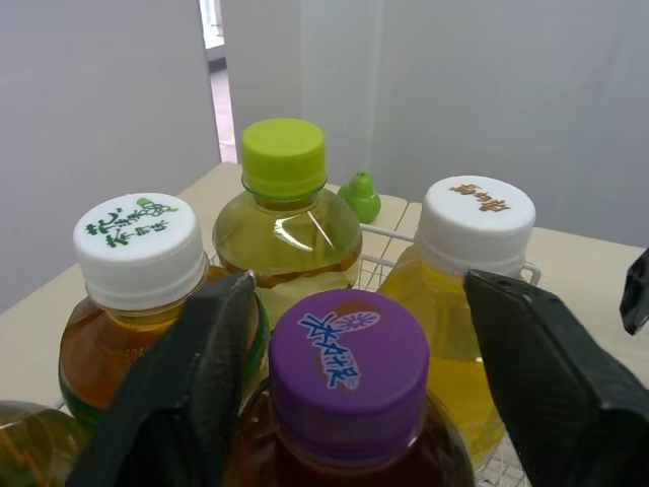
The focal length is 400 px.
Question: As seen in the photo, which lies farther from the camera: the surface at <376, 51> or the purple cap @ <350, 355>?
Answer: surface at <376, 51>

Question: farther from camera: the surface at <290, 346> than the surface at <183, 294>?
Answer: No

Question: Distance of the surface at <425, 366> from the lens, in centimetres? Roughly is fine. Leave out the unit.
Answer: 8

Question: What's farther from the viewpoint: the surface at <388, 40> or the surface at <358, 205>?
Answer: surface at <388, 40>

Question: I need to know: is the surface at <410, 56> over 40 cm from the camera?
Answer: Yes

